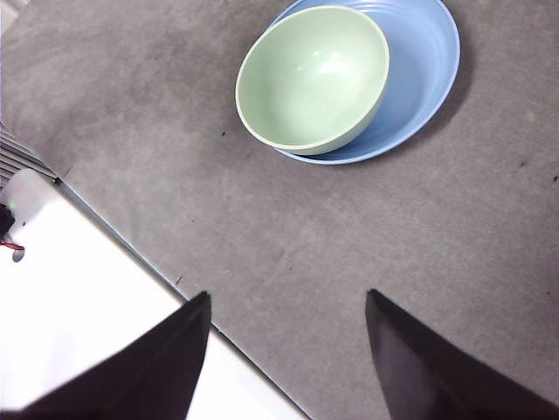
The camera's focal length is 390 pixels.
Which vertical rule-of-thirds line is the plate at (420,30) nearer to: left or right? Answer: right
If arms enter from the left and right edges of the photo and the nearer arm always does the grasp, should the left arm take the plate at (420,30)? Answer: no
